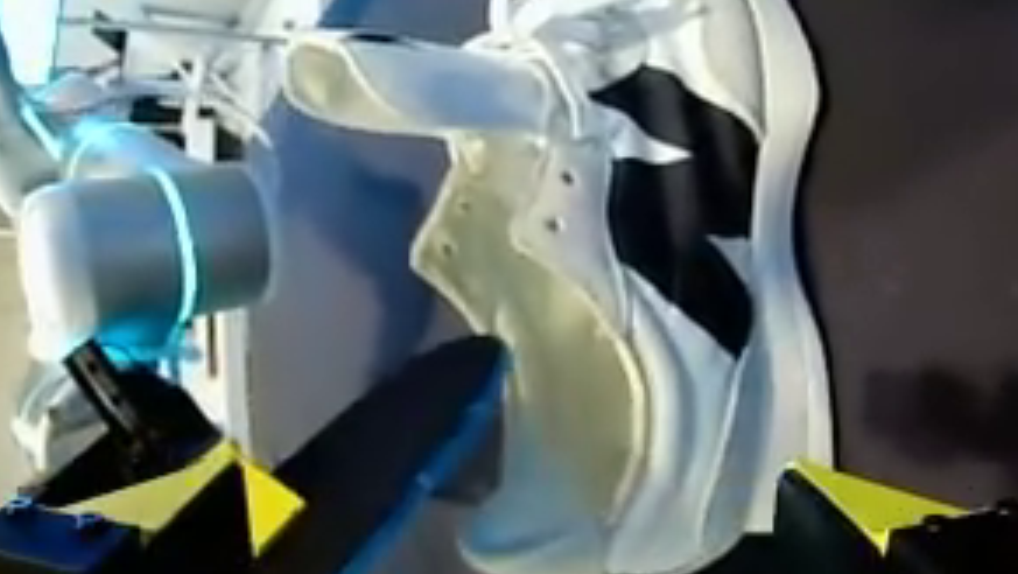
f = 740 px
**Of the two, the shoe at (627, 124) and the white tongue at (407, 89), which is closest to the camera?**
the white tongue

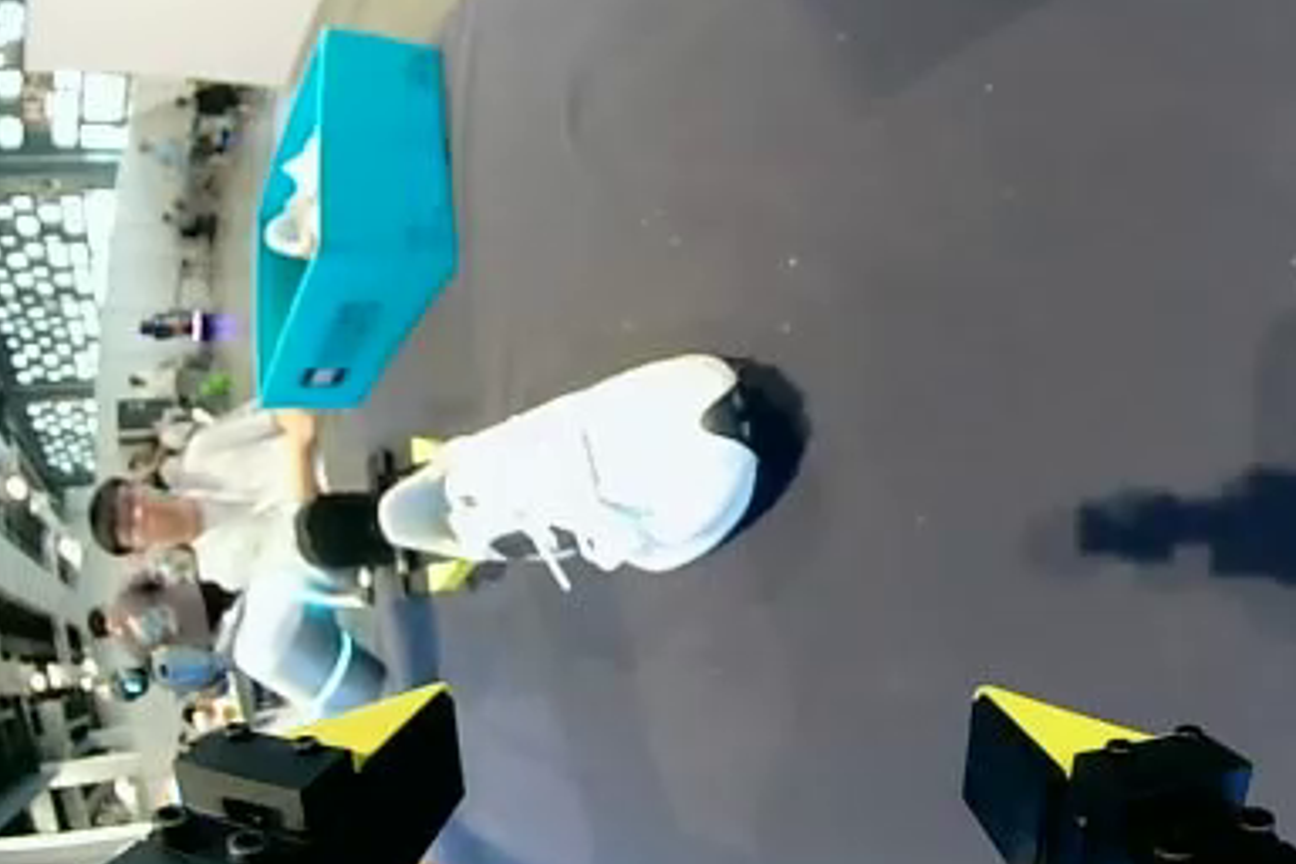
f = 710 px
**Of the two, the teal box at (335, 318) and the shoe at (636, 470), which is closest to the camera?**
the shoe

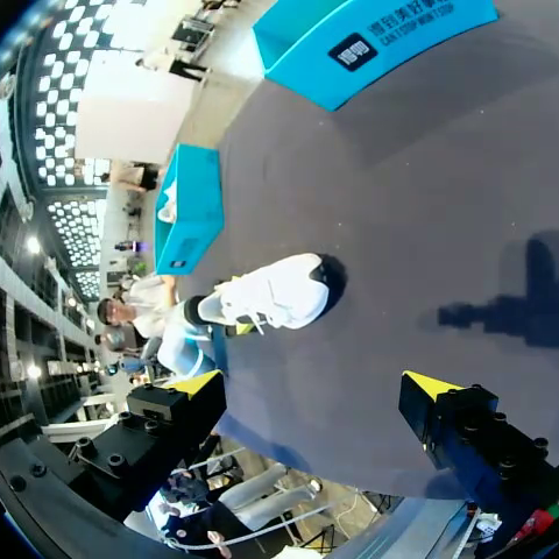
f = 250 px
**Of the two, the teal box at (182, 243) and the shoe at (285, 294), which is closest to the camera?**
the shoe

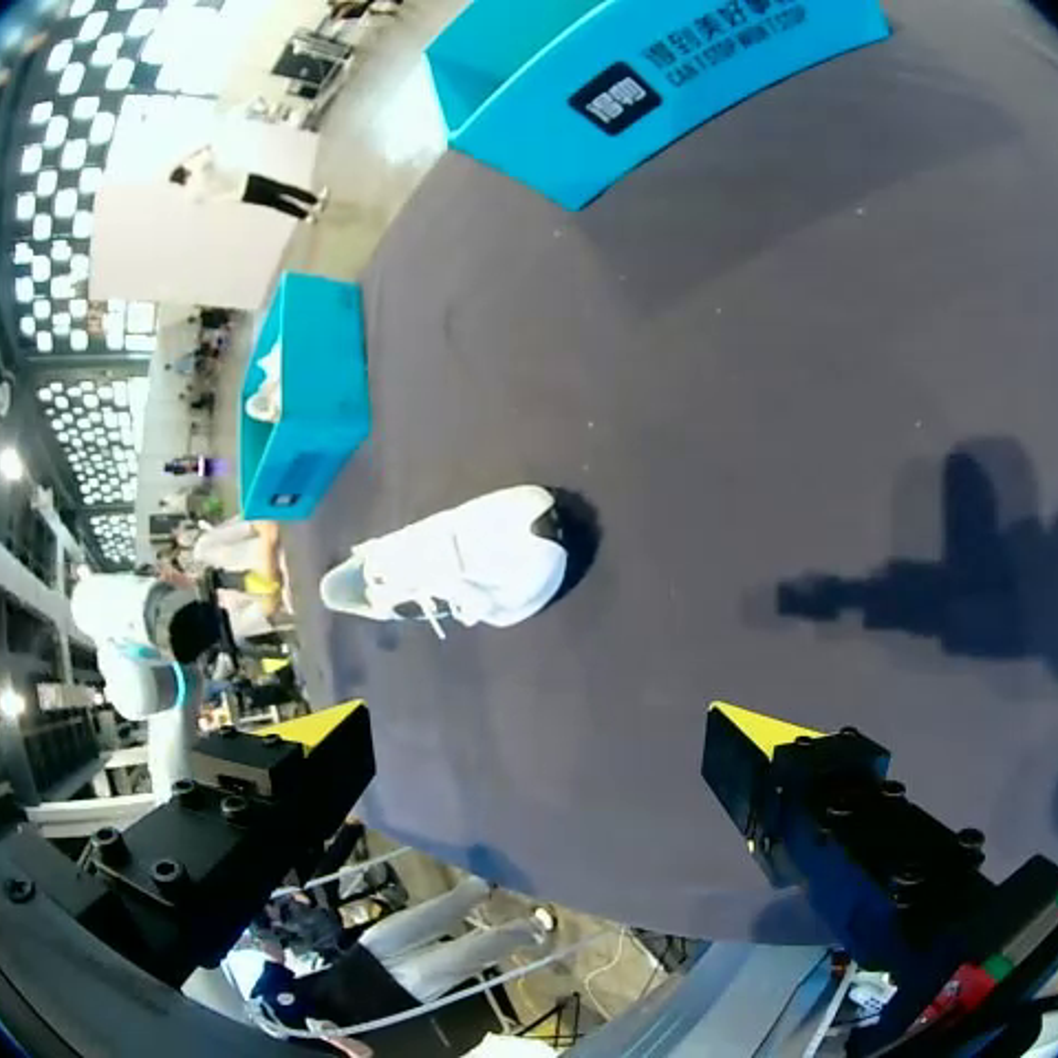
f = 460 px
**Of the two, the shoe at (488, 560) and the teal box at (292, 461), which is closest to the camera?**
the shoe

